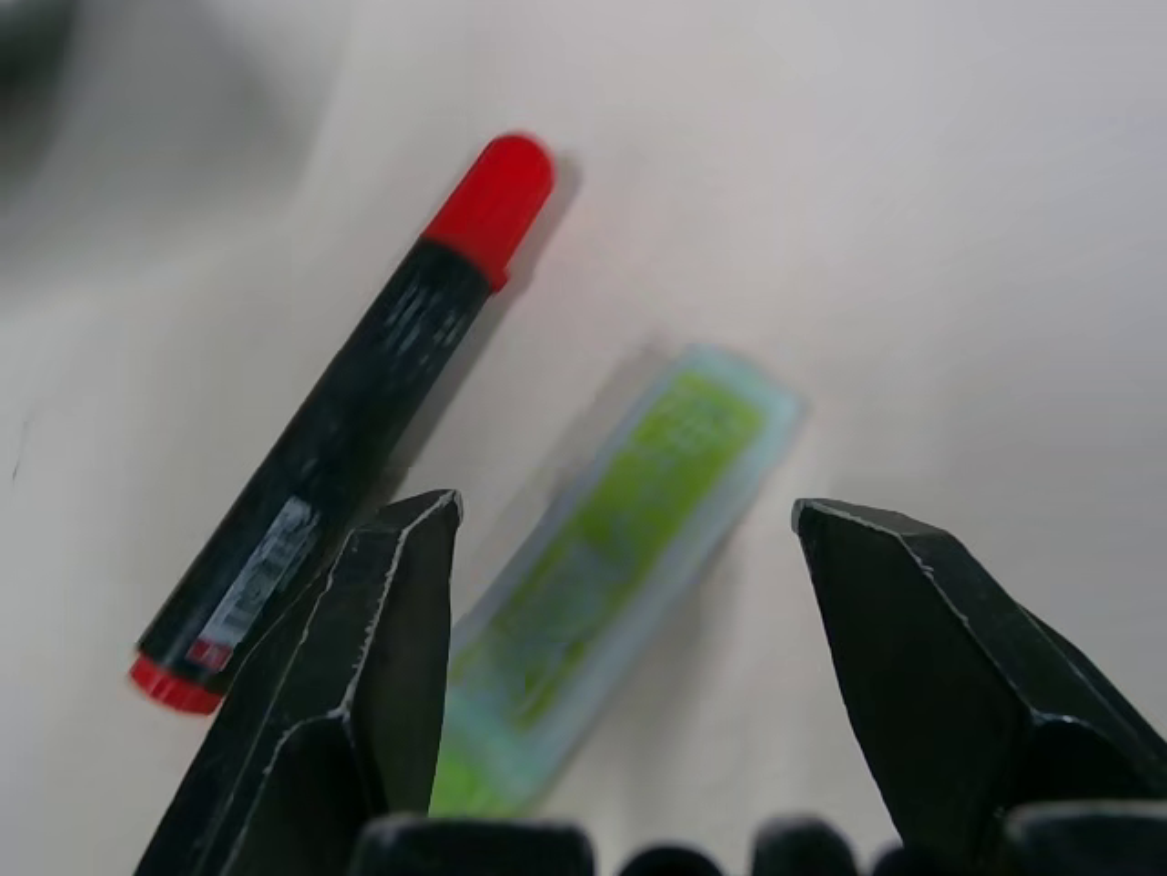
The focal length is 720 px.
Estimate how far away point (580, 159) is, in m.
0.160
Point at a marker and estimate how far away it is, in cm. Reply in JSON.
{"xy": [345, 440], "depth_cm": 13.1}
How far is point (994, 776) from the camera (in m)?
0.062
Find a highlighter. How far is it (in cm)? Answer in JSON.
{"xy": [365, 402], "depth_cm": 13.2}
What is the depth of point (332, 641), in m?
0.063
